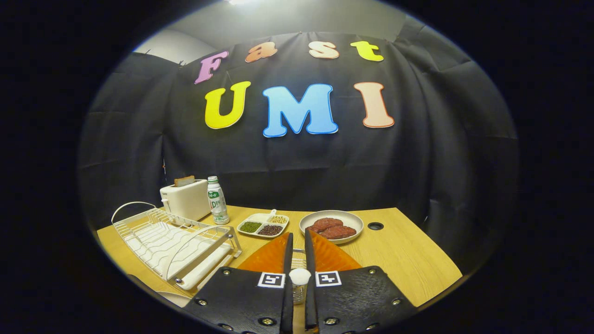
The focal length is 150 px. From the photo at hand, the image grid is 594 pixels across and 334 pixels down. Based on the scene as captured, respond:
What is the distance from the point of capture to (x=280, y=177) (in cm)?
69.1

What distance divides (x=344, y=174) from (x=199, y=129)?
836 millimetres

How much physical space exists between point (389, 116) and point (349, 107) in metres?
0.205

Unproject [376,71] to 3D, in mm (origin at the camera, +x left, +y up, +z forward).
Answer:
(-408, 631, 562)

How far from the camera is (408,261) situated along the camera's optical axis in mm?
220

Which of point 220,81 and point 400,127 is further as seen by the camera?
point 220,81

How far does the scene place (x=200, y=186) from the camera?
0.510 m

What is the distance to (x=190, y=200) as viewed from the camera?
434mm

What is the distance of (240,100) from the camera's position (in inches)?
25.89

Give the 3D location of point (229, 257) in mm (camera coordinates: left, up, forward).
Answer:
(164, -223, 269)

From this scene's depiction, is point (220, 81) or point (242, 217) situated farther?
point (220, 81)

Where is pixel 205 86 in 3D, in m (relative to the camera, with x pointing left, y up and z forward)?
(0.605, 0.625, 0.660)

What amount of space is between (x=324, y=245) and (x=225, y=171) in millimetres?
733

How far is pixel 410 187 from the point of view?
61.8 centimetres

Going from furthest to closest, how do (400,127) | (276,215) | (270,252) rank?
(400,127)
(276,215)
(270,252)

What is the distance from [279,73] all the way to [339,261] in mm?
863

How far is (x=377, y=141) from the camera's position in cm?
62.0

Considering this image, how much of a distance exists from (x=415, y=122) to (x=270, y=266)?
83.0 cm

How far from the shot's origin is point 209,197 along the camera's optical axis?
45.1 centimetres

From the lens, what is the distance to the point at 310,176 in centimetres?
67.6

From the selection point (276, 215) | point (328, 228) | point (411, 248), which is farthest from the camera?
point (276, 215)

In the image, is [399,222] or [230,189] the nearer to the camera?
[399,222]

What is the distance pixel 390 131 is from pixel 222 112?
0.857 metres
